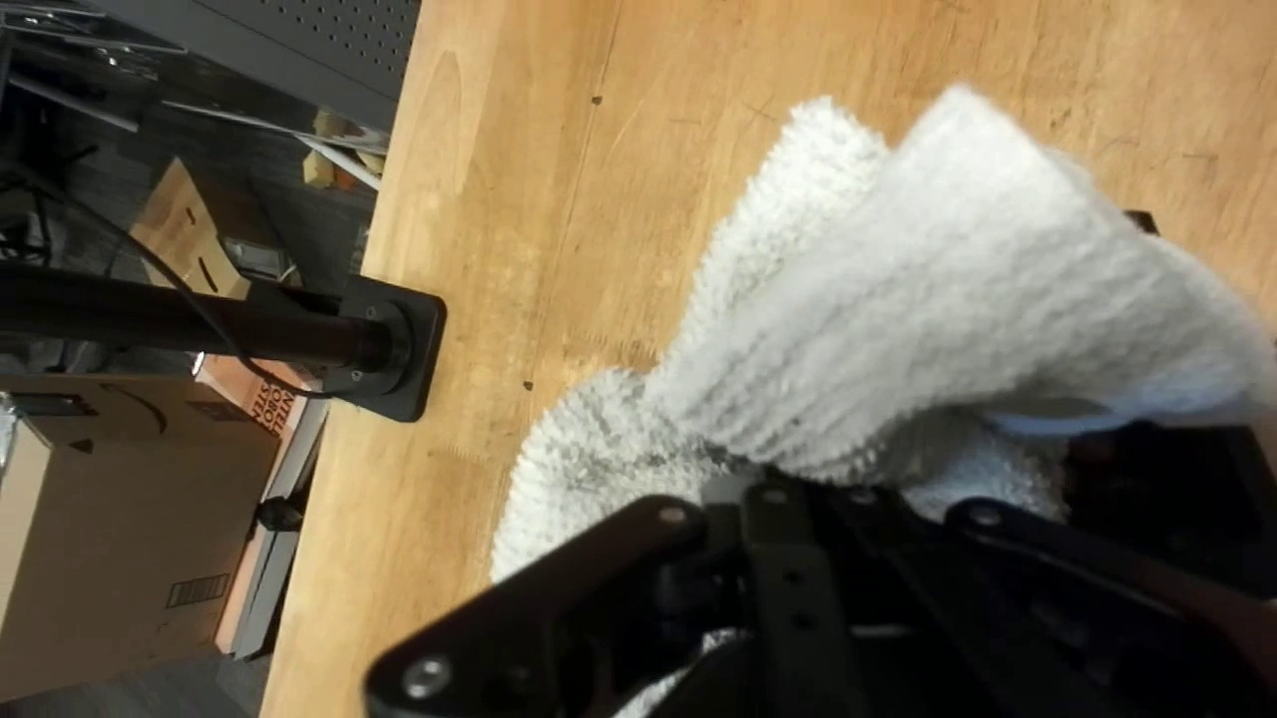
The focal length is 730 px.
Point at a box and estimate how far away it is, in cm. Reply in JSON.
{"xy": [140, 455], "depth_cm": 90.2}
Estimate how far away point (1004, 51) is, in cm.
29.2
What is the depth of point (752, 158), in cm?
34.3
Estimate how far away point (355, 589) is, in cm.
45.1
